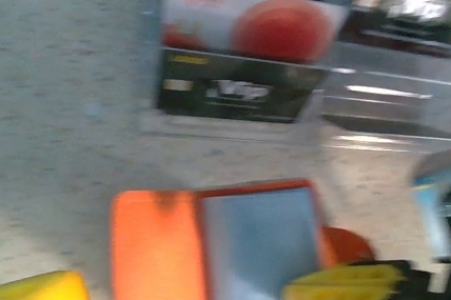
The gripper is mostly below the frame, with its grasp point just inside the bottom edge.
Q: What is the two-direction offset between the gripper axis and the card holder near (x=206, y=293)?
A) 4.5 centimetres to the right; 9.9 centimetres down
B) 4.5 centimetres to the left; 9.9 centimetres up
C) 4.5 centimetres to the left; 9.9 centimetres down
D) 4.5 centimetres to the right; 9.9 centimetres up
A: C) 4.5 centimetres to the left; 9.9 centimetres down
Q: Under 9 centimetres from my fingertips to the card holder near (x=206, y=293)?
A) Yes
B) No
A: B) No
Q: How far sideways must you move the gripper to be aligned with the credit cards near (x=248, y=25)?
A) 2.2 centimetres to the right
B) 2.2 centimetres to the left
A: B) 2.2 centimetres to the left
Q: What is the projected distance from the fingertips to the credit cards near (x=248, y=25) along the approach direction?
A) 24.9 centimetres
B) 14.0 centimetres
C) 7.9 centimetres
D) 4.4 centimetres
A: B) 14.0 centimetres
